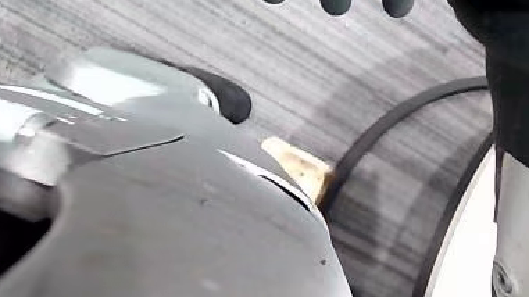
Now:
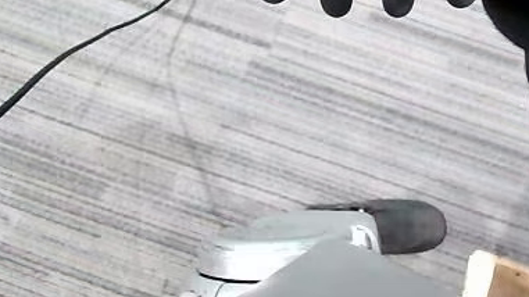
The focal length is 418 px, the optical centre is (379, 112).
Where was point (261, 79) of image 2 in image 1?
out of view
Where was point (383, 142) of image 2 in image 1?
[206, 23]
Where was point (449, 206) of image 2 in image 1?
[257, 95]
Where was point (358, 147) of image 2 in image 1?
[179, 22]
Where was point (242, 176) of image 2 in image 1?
[42, 19]
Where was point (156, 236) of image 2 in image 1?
out of view
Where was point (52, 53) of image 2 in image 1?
out of view
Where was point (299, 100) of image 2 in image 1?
out of view
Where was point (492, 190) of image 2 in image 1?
[299, 90]
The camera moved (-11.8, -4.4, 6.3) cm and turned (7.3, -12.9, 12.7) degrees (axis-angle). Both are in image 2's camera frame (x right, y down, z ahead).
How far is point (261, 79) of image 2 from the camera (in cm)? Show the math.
In image 1: out of view, so can't triangulate
Depth by eye ≈ 56.9 cm
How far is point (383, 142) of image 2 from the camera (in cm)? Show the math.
In image 1: (206, 23)
Lens distortion: small
Without the rotation = (206, 23) rotated by (-7.3, 12.9, -12.7) degrees = (301, 108)
Disparity in x = 301 - 383 = -82 px
Pixels from centre = 301 - 379 = -78 px
Depth = (focal length · move right - pixels from centre · move ahead) / disparity = (418 · (-11.8) - (-78) · 6.3) / (-82) = (-4932.4 - (-491.4)) / (-82) = -4441 / (-82) = 54.2 cm
